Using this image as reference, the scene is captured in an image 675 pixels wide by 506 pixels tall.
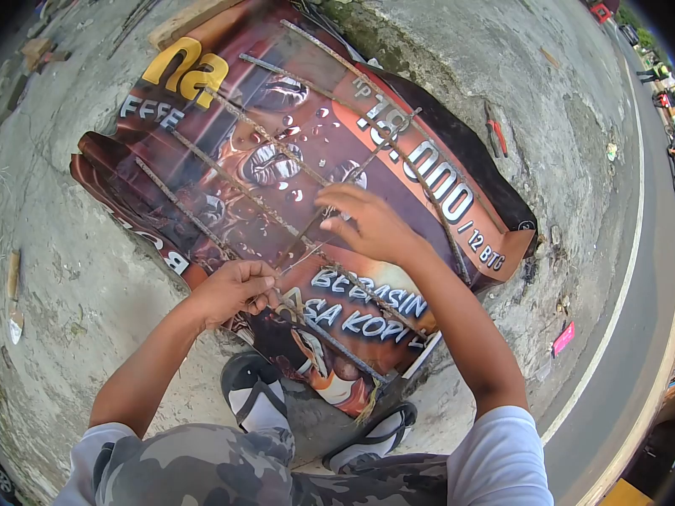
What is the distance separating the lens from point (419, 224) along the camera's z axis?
0.610 m

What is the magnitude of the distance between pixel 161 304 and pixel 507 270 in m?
0.748

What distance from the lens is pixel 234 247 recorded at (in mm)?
513

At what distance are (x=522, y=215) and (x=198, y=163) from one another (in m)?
0.796

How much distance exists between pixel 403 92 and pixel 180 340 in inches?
26.14

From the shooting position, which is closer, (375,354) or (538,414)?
(375,354)

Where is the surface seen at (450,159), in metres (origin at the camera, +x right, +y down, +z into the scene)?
(0.286, -0.239, 0.584)

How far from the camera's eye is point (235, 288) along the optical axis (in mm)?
307

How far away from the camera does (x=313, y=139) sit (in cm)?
54.2

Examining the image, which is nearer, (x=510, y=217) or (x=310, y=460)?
(x=310, y=460)

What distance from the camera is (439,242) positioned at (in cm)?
60.8

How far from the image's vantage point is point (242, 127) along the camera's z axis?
0.513m

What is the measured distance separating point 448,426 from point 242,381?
1.899 ft

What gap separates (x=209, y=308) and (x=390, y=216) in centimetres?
25.7

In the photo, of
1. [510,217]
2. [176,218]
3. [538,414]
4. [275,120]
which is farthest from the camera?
[538,414]

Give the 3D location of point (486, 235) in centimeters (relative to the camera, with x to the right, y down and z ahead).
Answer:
(40.2, -5.1, 62.0)

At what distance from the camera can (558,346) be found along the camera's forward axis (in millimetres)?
700

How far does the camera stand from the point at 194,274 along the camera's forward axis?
0.383 metres

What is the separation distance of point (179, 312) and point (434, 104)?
0.627 m

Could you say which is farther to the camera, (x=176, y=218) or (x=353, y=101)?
(x=353, y=101)

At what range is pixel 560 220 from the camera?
23.71 inches

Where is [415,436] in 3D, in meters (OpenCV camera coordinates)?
(0.216, 0.490, 0.550)

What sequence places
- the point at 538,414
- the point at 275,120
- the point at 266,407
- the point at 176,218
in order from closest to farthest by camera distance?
the point at 266,407 < the point at 176,218 < the point at 275,120 < the point at 538,414
